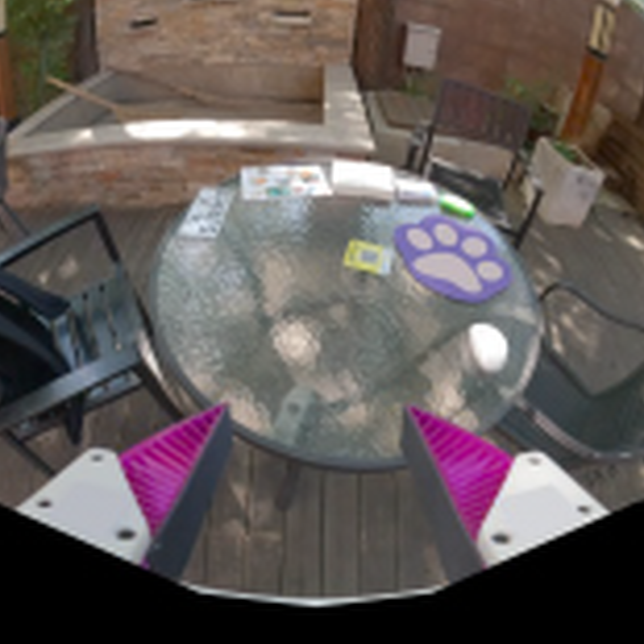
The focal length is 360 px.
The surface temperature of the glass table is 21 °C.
Camera-to-point at 247,164 range? No need to be exact.
Answer:
Roughly 167 cm from the viewpoint.
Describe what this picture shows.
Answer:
A gripper with two pink-lined fingers faces a round glass outdoor table holding a purple paw-shaped mat, some papers and a few small items, with chairs around it on a wooden deck.
Is the point at 583,205 at a shallower depth than the point at 284,81? True or false?
Answer:
True
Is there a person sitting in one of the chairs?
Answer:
No, nobody is sitting in the chairs.
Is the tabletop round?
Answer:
Yes, it is round.
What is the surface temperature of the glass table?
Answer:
21 °C
Tell me which of the point at 176,309 and the brick wall at 267,2 sits nearer to the lens.
Answer:
The closer one is the point at 176,309.
